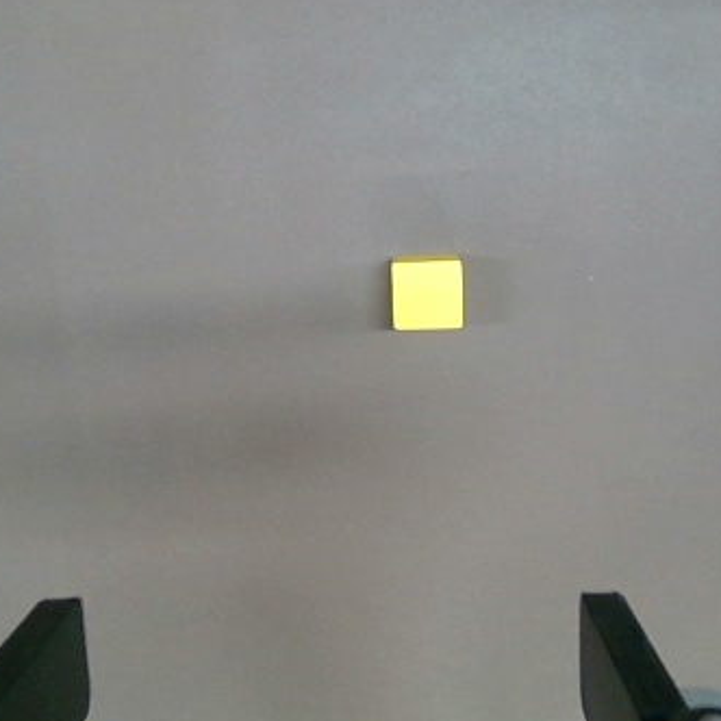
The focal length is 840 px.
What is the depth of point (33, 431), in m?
0.687
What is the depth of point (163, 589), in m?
0.707
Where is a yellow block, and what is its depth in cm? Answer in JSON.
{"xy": [424, 281], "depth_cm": 61.5}
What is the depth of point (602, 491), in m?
0.683
